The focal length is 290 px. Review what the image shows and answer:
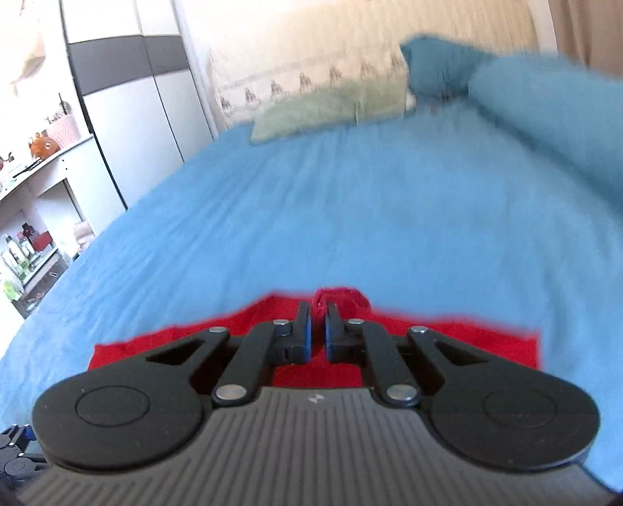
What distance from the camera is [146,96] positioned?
1.07m

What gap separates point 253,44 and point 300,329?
162.2 centimetres

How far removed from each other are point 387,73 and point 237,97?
31.56 inches

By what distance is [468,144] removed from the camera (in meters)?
0.59

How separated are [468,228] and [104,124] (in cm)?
122.6

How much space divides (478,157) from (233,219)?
0.53 metres

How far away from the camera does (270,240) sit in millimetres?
452

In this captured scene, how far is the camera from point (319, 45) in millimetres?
1195

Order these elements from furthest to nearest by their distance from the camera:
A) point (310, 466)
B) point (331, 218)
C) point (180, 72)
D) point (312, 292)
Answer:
1. point (180, 72)
2. point (331, 218)
3. point (312, 292)
4. point (310, 466)

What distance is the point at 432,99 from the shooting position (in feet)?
3.54

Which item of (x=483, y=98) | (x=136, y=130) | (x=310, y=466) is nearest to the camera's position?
(x=310, y=466)

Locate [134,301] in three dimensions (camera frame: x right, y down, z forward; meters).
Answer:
(-0.293, 0.089, 0.393)

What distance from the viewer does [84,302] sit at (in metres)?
0.42

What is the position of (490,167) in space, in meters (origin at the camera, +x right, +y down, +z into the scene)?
(0.340, -0.153, 0.478)

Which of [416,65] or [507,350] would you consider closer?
[507,350]

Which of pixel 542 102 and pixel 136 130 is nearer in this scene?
pixel 542 102

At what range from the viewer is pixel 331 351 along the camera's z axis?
0.298 ft

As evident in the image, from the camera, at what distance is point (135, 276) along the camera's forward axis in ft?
1.50

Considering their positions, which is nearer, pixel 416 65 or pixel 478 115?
pixel 478 115

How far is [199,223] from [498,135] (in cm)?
76.0

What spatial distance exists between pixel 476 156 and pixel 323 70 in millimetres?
1037

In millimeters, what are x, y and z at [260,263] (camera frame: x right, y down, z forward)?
(-80, 25, 405)

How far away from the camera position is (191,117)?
4.773 ft
